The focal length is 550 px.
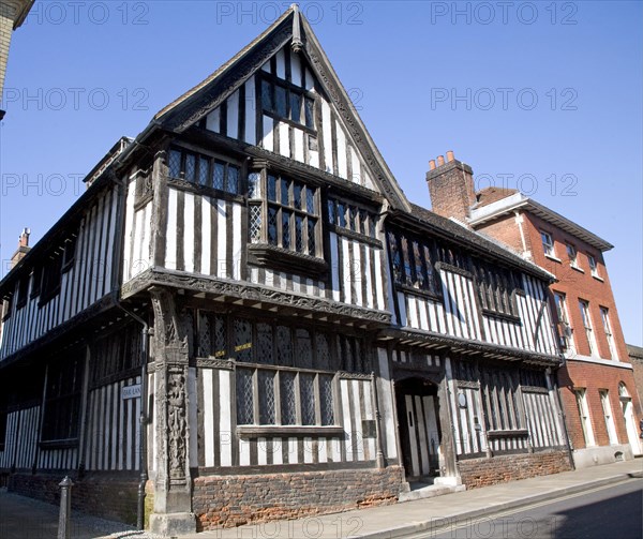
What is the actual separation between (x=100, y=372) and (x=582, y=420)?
1613 centimetres

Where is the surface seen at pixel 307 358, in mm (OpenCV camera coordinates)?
(-274, 1685, 10469)

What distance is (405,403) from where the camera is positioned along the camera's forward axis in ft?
52.2

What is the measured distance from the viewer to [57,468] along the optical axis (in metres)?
11.9

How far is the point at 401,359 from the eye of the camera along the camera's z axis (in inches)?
504

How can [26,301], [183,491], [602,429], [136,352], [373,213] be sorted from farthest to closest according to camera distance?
[602,429], [26,301], [373,213], [136,352], [183,491]

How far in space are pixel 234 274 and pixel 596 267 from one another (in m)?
20.1

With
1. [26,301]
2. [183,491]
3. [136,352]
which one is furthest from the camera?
[26,301]

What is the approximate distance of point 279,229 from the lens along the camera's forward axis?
10273mm

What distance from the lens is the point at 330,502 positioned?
977 centimetres

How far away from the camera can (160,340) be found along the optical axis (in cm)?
855

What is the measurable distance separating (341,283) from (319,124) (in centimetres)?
362

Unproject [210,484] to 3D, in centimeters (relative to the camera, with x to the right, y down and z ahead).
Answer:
(-167, 324, 831)

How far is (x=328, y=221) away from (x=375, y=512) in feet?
18.5

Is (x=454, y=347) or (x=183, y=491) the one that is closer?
(x=183, y=491)

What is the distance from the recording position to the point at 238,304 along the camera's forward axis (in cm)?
946

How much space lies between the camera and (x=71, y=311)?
39.3 feet

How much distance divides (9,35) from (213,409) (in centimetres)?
696

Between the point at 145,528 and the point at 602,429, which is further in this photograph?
the point at 602,429

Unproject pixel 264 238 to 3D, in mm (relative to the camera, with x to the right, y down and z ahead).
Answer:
(-1028, -557, 9906)

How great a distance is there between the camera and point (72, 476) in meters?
10.9

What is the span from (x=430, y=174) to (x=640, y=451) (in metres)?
13.9

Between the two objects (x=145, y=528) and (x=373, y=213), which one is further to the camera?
(x=373, y=213)
